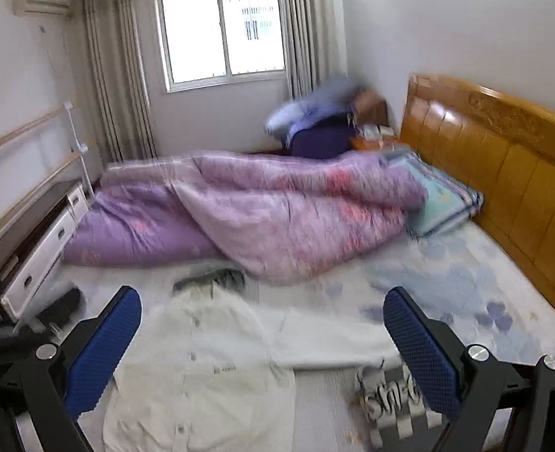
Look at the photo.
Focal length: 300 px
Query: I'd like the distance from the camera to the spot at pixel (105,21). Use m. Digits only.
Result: 2.294
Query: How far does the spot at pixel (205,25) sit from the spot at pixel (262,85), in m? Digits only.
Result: 0.950
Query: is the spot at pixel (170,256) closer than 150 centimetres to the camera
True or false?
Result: true
